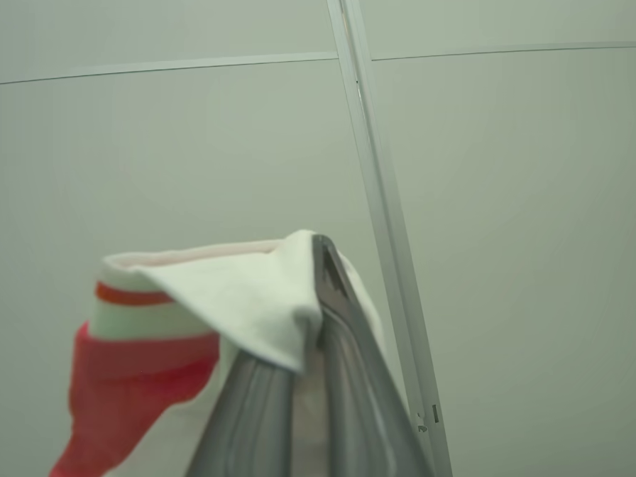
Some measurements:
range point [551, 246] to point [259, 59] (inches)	29.7
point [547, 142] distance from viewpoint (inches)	32.6
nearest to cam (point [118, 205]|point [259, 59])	point [118, 205]
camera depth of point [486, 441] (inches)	28.5
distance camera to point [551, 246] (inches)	31.5
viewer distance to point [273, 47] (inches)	27.5
